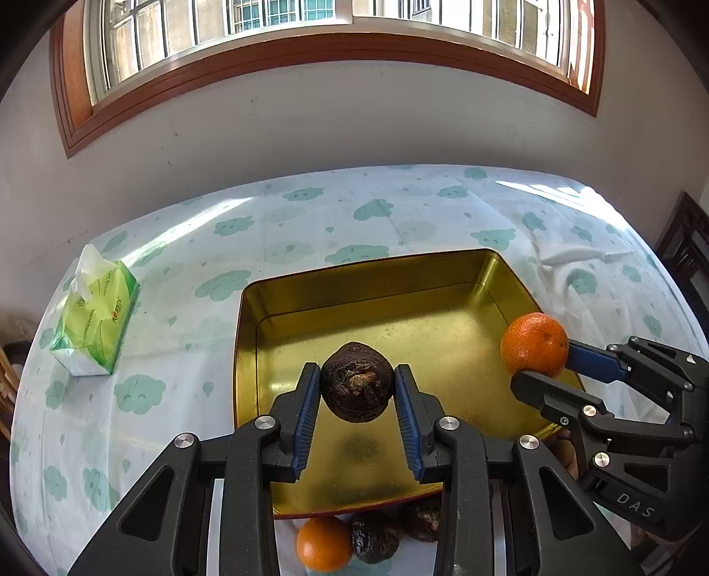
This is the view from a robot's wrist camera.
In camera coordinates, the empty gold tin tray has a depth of 10 inches.
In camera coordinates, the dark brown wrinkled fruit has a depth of 4 inches.
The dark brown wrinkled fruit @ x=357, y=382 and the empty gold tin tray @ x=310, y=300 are 6 inches apart.
